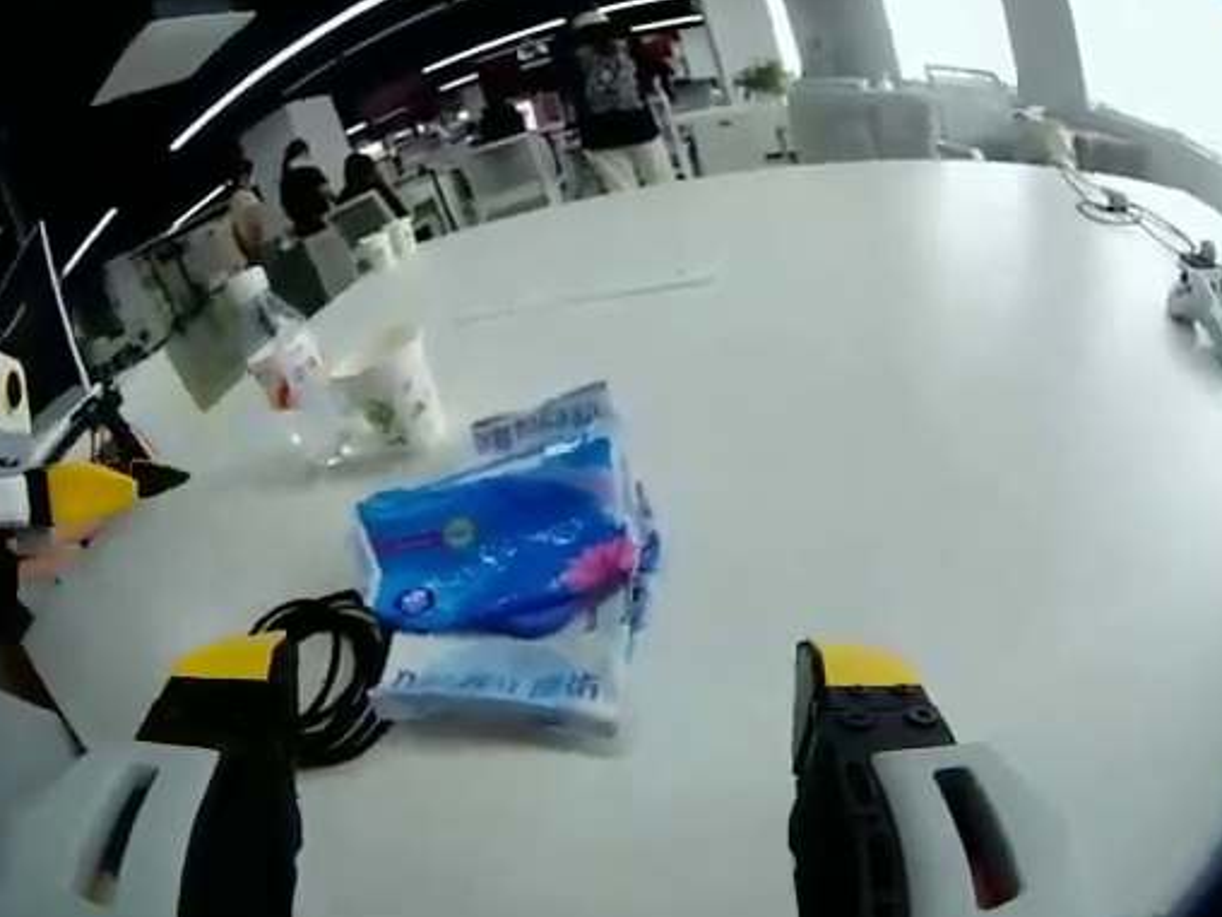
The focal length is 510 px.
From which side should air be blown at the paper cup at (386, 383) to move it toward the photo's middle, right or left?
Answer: left
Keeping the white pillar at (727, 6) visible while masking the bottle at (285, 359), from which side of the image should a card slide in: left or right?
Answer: left
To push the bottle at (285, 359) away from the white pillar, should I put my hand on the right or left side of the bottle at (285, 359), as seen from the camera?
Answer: right
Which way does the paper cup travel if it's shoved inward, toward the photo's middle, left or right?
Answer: right
